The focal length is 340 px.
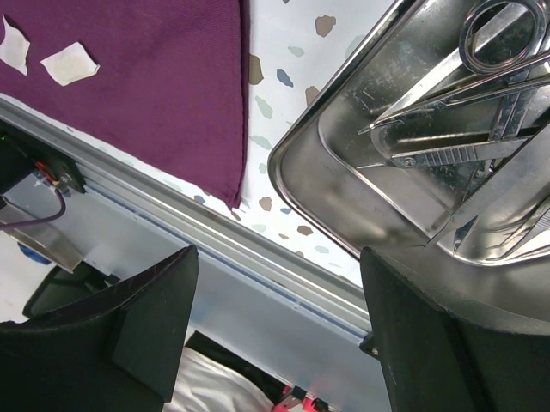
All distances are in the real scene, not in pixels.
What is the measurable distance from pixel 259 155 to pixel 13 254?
9.083ft

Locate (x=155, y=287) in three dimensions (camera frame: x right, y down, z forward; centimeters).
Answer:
(-3.7, 2.2, 9.7)

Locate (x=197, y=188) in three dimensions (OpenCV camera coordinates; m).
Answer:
(-0.080, -0.022, 0.319)

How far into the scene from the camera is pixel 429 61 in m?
0.14

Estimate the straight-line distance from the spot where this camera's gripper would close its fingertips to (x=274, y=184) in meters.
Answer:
0.04

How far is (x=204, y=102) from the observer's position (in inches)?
8.69

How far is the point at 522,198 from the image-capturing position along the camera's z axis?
6.45 inches

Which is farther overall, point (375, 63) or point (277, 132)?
point (277, 132)

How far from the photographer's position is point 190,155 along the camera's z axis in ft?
0.91

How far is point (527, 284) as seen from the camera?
188 mm

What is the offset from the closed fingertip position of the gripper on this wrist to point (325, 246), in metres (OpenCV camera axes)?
(0.039, 0.012, 0.139)

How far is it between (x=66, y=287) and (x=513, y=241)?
219.4 cm

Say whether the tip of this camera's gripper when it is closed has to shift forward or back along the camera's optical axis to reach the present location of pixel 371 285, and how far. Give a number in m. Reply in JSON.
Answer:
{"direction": "back", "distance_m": 0.021}

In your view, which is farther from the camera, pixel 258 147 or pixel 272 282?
pixel 272 282

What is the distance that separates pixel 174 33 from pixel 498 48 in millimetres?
161

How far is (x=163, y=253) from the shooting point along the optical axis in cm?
51.4

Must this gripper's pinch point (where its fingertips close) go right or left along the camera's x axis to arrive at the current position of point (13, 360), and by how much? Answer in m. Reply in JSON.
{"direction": "left", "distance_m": 0.039}

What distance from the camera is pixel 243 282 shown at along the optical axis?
442 millimetres

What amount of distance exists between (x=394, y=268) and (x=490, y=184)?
8.4 cm

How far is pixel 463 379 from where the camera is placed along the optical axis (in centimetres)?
6.4

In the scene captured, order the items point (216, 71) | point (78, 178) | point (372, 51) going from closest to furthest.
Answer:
1. point (372, 51)
2. point (216, 71)
3. point (78, 178)

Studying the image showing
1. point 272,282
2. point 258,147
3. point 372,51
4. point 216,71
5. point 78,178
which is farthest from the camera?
point 78,178

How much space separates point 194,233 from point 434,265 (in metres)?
0.27

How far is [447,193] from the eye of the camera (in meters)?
0.18

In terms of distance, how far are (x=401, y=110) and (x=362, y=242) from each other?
0.254 feet

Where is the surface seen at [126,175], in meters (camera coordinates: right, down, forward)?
(-0.180, -0.042, 0.392)

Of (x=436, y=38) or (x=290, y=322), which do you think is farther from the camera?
(x=290, y=322)
